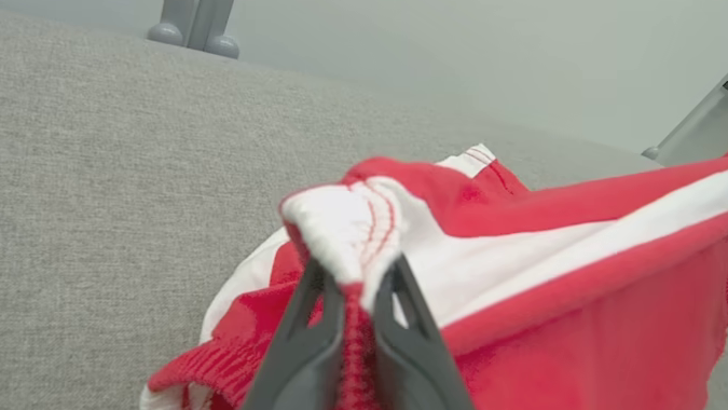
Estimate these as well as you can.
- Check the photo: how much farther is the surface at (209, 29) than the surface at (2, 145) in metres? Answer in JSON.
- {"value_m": 0.437}
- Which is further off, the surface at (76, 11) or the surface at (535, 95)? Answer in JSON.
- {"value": "surface at (535, 95)"}
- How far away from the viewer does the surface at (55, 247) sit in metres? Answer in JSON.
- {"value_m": 0.188}
